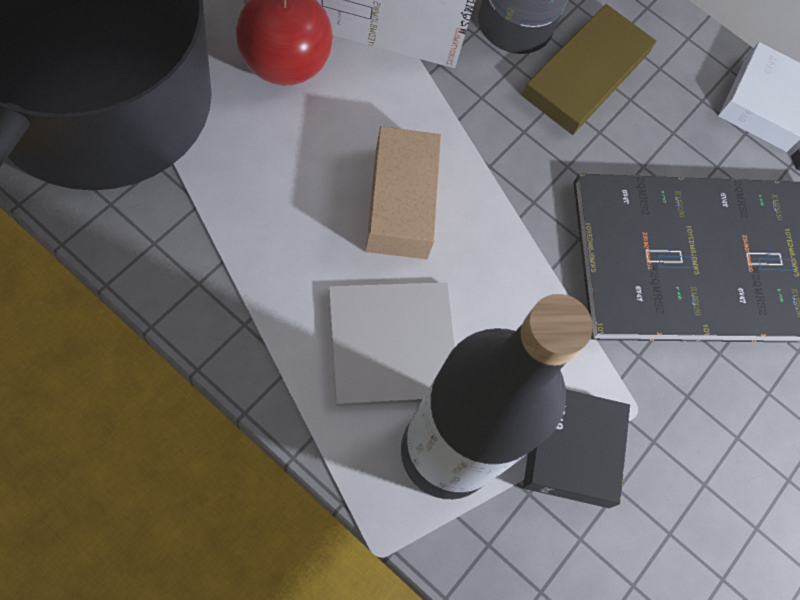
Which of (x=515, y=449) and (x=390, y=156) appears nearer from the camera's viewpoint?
(x=515, y=449)

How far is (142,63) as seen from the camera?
76.5 centimetres

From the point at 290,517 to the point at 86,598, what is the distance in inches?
13.12

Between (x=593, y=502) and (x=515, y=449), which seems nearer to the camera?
(x=515, y=449)

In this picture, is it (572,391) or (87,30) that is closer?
(572,391)

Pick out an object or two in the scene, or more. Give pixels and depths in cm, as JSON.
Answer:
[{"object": "bottle", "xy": [494, 400], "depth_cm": 46.2}, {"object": "tile", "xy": [388, 341], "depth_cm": 69.4}]

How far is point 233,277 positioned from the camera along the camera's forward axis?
70.6 centimetres

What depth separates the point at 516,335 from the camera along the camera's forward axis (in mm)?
423

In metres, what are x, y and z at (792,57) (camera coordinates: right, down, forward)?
(0.509, -0.314, 1.110)

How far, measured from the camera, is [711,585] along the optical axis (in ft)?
2.182

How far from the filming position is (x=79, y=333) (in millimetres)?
1475

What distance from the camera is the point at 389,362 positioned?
68.7 cm

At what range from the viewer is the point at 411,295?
711mm

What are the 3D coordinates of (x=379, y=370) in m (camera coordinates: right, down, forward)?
(-0.016, 0.056, 0.684)

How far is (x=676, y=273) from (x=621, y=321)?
7.1cm

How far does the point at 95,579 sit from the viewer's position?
4.388ft

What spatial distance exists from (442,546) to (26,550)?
94.8 cm

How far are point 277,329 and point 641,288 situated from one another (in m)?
0.309
